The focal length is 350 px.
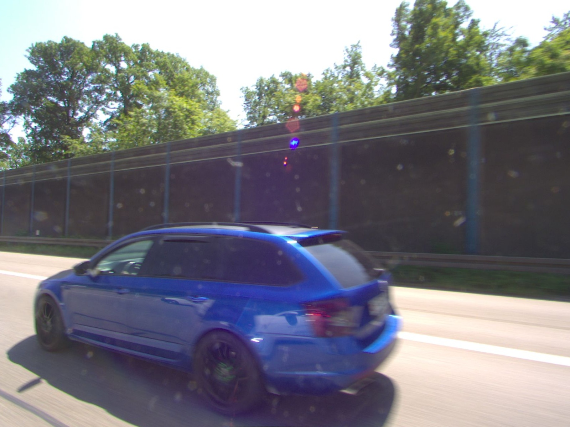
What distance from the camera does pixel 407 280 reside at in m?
9.11

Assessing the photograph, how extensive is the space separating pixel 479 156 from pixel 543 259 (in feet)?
9.62

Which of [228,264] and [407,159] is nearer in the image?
[228,264]

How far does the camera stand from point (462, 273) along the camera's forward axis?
8.81 meters

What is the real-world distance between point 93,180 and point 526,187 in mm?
18780

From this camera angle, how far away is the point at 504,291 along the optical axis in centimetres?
778

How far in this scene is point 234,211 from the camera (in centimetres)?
1366

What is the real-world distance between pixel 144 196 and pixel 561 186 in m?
15.3

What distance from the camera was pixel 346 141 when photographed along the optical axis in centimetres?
1167

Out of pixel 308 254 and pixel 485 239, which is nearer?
pixel 308 254

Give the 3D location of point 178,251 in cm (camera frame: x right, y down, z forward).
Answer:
(-99, 34, 321)

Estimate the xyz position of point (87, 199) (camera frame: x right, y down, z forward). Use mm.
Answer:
(-10696, -761, 18487)

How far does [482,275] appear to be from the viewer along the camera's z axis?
8.99 m

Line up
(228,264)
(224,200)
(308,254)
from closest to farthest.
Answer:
1. (308,254)
2. (228,264)
3. (224,200)

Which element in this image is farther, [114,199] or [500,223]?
[114,199]

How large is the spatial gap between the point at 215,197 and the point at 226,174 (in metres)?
1.06

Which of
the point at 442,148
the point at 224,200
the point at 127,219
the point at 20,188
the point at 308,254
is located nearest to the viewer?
the point at 308,254

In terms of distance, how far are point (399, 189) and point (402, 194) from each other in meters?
0.16

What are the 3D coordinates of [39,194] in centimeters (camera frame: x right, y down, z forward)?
(-1527, -114, 2102)

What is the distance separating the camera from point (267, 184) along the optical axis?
12965 millimetres

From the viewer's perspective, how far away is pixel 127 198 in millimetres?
16907

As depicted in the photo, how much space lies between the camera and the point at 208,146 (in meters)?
14.6

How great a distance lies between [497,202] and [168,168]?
41.4ft
